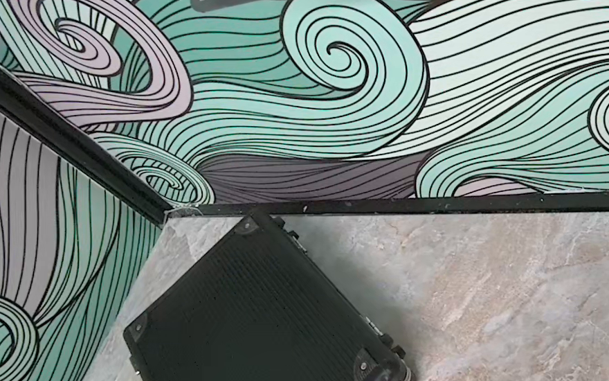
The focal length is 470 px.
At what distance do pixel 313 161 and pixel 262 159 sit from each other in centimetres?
7.8

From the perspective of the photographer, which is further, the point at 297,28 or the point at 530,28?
the point at 297,28

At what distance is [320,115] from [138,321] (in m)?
0.305

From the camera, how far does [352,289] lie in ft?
1.821

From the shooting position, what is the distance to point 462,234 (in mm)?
516

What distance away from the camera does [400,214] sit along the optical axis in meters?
0.599

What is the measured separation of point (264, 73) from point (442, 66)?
20.0 cm

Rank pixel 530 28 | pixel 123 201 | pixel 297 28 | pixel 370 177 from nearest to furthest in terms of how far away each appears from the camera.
pixel 530 28
pixel 297 28
pixel 370 177
pixel 123 201

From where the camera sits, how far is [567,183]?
1.601ft

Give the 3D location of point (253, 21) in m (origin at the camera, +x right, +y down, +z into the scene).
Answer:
(-0.039, -0.149, 0.517)

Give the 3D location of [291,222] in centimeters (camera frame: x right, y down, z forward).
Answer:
(-1.3, 4.3, 68.5)

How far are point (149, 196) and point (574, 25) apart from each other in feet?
2.263

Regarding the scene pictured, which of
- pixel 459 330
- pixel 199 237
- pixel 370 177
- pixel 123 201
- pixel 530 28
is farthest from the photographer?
pixel 123 201

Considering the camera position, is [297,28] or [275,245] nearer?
[297,28]

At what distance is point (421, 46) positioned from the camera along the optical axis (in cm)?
45.0

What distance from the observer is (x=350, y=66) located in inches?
19.91

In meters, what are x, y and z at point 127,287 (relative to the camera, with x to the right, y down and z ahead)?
(-0.259, 0.147, 0.841)

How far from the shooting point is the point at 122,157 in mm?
818

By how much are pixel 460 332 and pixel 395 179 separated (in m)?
0.221

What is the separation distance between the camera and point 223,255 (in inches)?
23.96

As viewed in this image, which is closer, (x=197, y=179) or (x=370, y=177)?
(x=370, y=177)

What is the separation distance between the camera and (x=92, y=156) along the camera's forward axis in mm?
813

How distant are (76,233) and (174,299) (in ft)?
0.847
